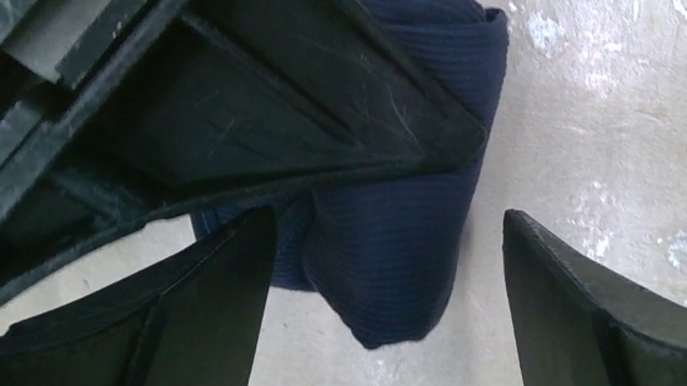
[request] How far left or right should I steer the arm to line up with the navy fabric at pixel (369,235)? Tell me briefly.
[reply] It's 0.004 m to the left.
